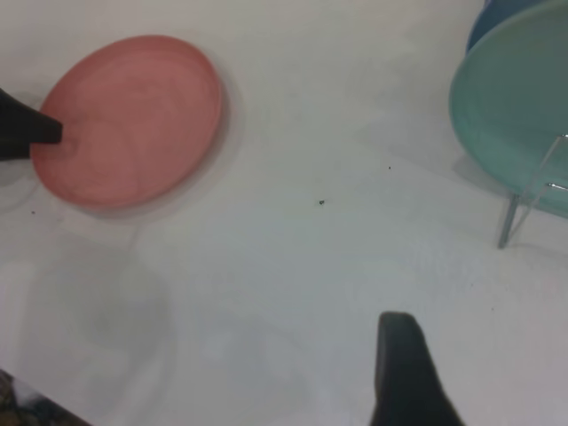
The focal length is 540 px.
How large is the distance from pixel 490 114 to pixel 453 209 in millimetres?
84

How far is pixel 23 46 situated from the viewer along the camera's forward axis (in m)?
0.692

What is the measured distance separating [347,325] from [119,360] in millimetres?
197

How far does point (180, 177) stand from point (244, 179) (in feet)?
0.203

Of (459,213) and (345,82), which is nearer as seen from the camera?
(459,213)

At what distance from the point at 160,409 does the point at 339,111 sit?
0.308 metres

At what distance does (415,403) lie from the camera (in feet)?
0.289

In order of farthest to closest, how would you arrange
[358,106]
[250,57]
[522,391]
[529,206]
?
[250,57] > [358,106] > [529,206] > [522,391]

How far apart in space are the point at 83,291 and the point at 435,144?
1.131 ft

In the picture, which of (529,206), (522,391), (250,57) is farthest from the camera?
(250,57)

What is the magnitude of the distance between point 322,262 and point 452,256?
0.337 feet

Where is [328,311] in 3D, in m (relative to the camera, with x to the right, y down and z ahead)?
(0.039, 0.076, 0.431)

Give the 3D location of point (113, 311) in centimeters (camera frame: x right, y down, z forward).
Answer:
(-14.8, 8.4, 48.5)

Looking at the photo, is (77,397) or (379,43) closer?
(77,397)

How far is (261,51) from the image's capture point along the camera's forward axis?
0.580 m

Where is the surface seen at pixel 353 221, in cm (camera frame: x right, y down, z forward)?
(6.4, 0.3, 46.1)

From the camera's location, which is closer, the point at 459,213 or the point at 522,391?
the point at 522,391

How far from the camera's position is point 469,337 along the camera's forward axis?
394mm

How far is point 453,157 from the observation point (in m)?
0.463

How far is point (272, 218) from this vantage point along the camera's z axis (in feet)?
1.587

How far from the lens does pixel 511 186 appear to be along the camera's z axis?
1.372 feet

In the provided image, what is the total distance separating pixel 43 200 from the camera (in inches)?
22.30

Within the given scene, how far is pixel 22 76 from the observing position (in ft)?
2.181
